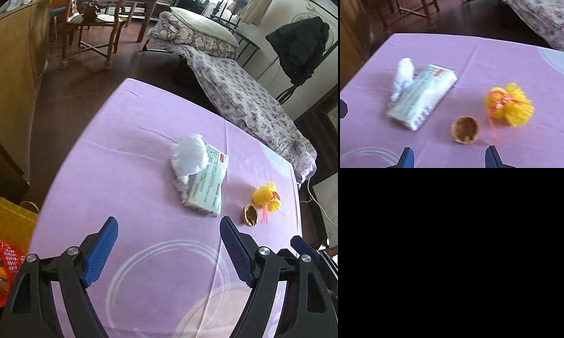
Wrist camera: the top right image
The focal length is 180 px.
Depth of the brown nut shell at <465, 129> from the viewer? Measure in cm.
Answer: approx. 20.3 centimetres
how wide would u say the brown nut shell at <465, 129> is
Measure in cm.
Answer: approx. 3.1 centimetres
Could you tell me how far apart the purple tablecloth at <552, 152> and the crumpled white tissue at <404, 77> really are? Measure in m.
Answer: approx. 0.209 metres
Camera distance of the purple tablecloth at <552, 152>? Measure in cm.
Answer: approx. 17.5 centimetres
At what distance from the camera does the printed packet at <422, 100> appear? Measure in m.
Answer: approx. 0.230 metres
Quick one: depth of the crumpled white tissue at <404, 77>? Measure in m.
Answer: approx. 0.240 metres
